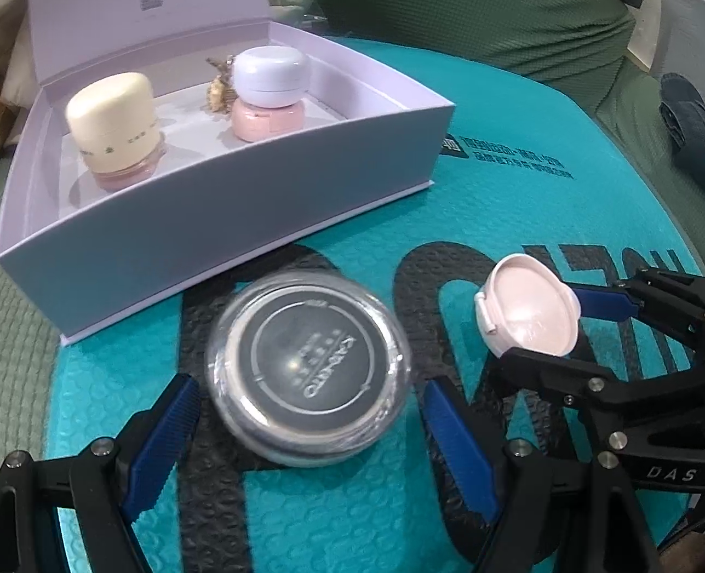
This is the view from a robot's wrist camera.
Prompt: Looking at this photo, is the black lid @ <308, 366> farther from the camera than the lilac-lidded pink jar @ <269, 92>?
(1) Yes
(2) No
Response: 2

Prompt: Let me know the depth of the cream-lidded jar @ <113, 125>.
(1) 88 mm
(2) 125 mm
Response: 2

Prompt: Give me the depth of the point at <266, 521>.
(1) 63 mm
(2) 43 mm
(3) 30 mm
(4) 91 mm
Response: 4

Prompt: What's the depth of the small hair clip @ <220, 86> in this frame?
(1) 836 mm
(2) 100 mm
(3) 412 mm
(4) 203 mm
Response: 4

Prompt: Is the open lilac box @ <225, 207> farther from the camera than the point at <81, 223>, or is it the other way around?
(1) the point at <81, 223>
(2) the open lilac box @ <225, 207>
Response: 2

Prompt: For this image, is the point at <194, 342> less than 200 mm away from the camera?
(1) No
(2) Yes
Response: 2

